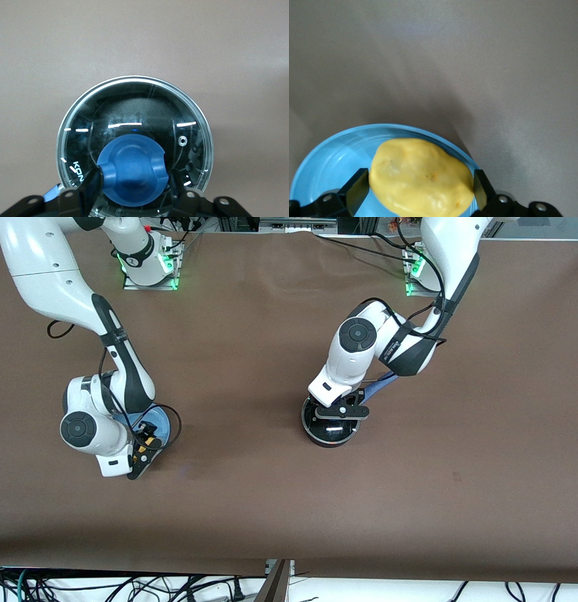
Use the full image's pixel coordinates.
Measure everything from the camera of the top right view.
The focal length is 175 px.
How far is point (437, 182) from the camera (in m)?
0.126
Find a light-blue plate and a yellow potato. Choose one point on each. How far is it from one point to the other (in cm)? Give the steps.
Light-blue plate: at (329, 172), depth ≈ 17.3 cm
Yellow potato: at (422, 178), depth ≈ 12.5 cm
Difference in the image plane ≈ 9.7 cm
Depth difference = 17.3 - 12.5 = 4.8 cm
Distance = √(difference in the image plane² + depth difference²) = √(9.7² + 4.8²) = 10.8 cm
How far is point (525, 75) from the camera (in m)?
0.159
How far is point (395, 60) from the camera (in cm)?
16.1
